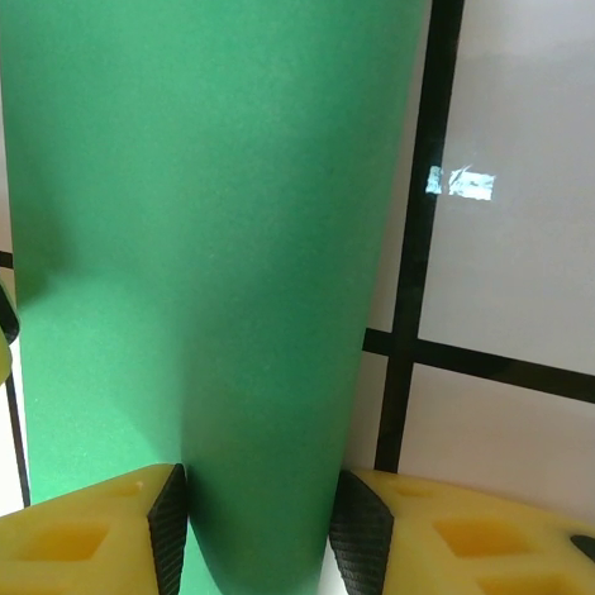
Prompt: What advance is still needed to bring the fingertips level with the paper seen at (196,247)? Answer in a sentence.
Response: Along the tool axis, the paper seen at (196,247) sits beyond the tool tip by 0.009 m.

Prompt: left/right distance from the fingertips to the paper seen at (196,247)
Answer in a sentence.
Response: The lateral shift required before the jaws line up with the paper seen at (196,247) is 0.012 m left.

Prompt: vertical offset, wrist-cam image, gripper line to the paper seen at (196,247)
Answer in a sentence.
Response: The TCP, moving up or down in the tool frame to center on the paper seen at (196,247), needs to go 0.044 m up.

